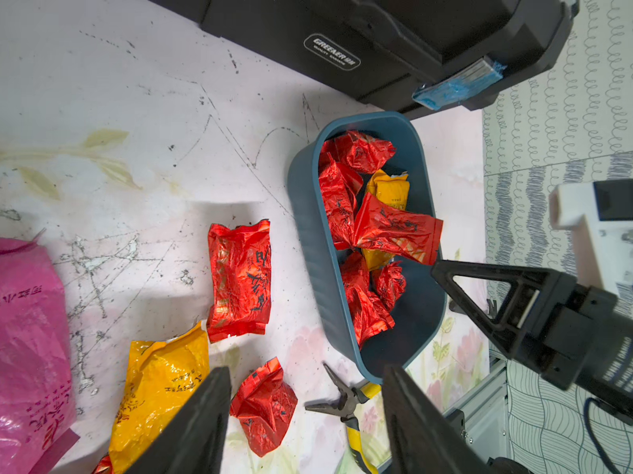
Prompt: Can you tell how far the spot at pixel (29, 390) is from the camera?
Response: 13.2 centimetres

Prompt: Estimate the distance between the camera and the spot at pixel (457, 292).
Response: 22.8 centimetres

Prompt: The spot at pixel (169, 401) to the spot at pixel (29, 390), how far?
Response: 7.3 centimetres

Prompt: Depth to the spot at pixel (593, 271), please.
Response: 19.9 centimetres

Prompt: Distance of the spot at pixel (436, 161) from the lens?
Response: 45.2 centimetres

Prompt: Find the depth of the spot at pixel (577, 65).
Response: 50.2 centimetres

Prompt: In three-dimensional space, how far apart are the spot at pixel (593, 271) and the spot at pixel (436, 161)?
Response: 29.0 centimetres

